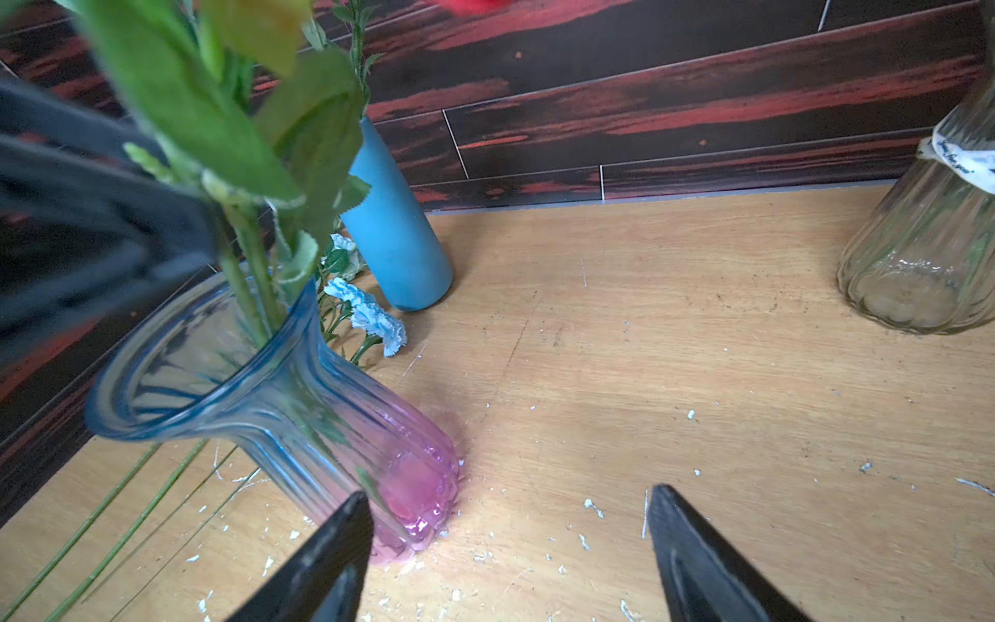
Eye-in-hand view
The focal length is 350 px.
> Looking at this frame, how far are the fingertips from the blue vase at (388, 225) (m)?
0.362 m.
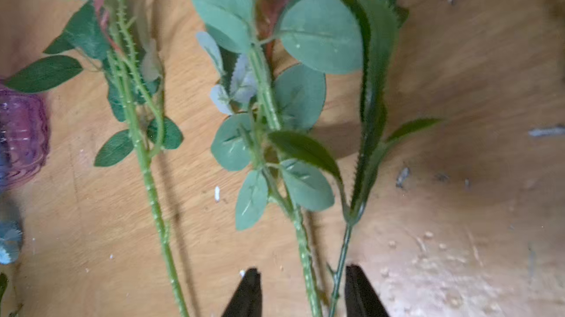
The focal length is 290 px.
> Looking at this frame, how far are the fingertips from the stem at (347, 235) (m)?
0.038 m.
